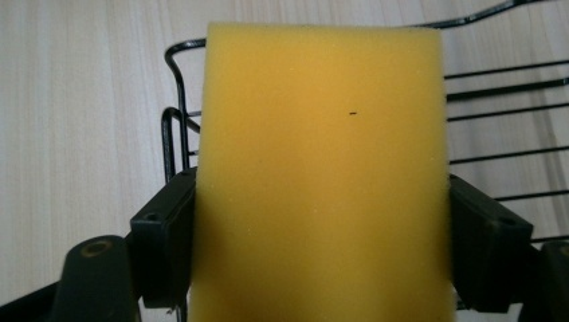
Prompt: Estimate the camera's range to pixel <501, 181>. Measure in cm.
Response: The depth of pixel <501, 181> is 15.2 cm.

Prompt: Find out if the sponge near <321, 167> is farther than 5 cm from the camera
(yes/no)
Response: yes

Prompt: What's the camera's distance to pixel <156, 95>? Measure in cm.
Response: Pixel <156, 95> lies at roughly 16.6 cm from the camera.

